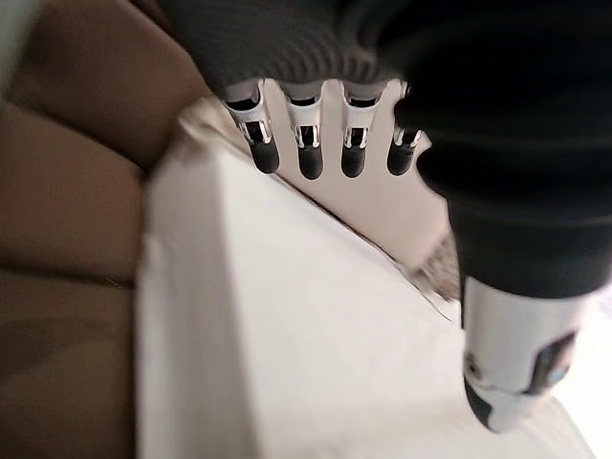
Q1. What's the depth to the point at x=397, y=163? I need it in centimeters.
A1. 18.9 centimeters.

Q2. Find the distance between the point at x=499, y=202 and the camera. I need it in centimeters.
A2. 5.3 centimeters.

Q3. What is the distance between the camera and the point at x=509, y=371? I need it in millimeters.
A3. 72 millimeters.

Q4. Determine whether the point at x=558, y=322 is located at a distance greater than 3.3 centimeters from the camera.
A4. Yes.

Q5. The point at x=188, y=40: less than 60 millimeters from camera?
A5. No.

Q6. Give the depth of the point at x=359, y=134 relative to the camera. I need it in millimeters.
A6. 165 millimeters.

